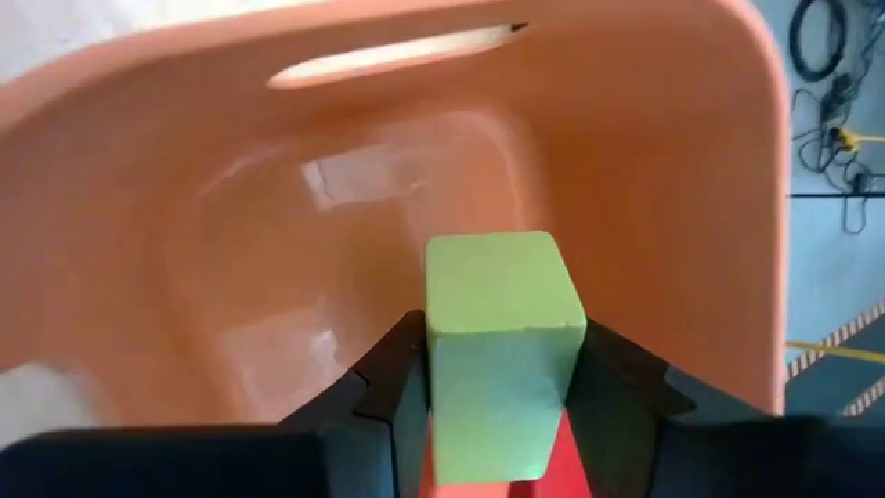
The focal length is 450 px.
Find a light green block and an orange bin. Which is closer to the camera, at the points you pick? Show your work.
Light green block: pixel (505, 311), depth: about 8.4 cm
Orange bin: pixel (226, 201), depth: about 12.3 cm
Comparison: 8.4 < 12.3
Closer to the camera: light green block
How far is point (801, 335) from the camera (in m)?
1.906
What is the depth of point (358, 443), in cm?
5.1
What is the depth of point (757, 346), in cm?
11.5
